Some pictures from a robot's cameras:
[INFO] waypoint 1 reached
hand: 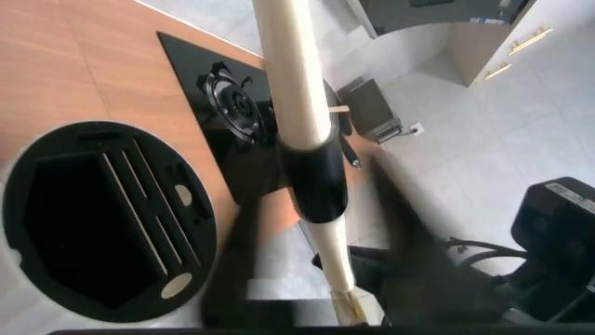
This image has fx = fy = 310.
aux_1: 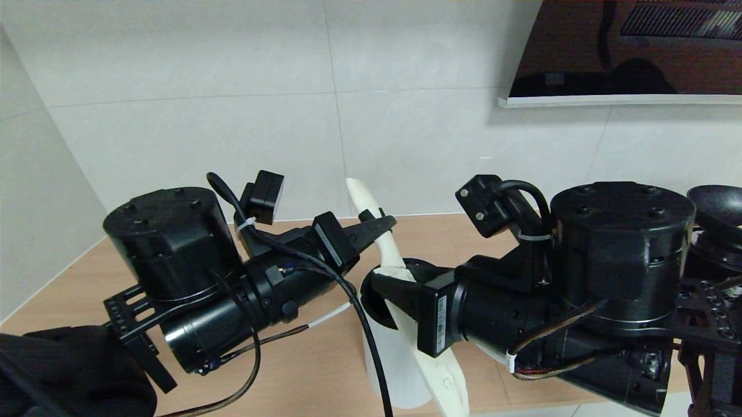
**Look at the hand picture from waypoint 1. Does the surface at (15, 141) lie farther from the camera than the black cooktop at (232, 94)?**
Nope

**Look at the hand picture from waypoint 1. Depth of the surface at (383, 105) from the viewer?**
1.729 metres

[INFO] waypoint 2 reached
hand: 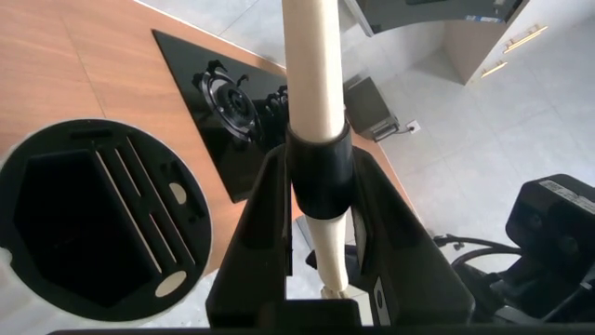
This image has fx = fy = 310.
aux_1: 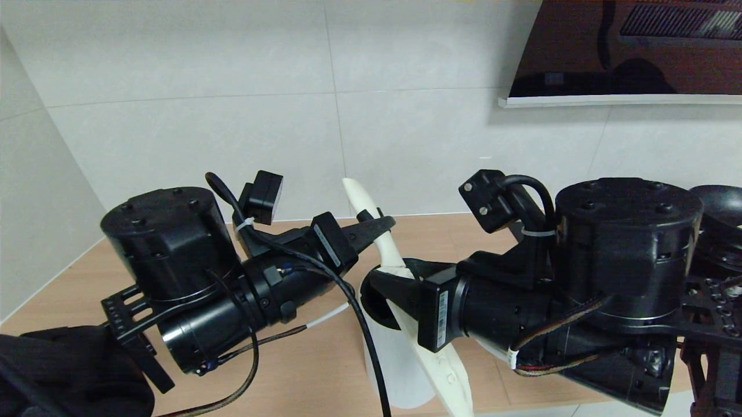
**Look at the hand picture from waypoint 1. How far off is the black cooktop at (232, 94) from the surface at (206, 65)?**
0.095 metres

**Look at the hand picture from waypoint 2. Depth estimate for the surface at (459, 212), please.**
1.973 metres

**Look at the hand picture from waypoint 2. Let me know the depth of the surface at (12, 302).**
0.136 metres

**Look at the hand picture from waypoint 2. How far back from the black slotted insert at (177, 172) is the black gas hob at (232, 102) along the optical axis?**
0.493 metres

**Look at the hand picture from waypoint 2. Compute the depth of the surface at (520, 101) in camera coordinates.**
1.830 metres

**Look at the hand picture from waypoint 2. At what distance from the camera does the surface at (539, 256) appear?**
0.202 metres

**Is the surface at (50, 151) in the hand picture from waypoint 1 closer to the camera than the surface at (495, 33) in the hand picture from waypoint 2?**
Yep

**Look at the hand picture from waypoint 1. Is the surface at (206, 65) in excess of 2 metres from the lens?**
Nope

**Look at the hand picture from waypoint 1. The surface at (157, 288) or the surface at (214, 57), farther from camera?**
The surface at (214, 57)

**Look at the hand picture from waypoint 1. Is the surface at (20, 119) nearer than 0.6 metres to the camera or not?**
Yep

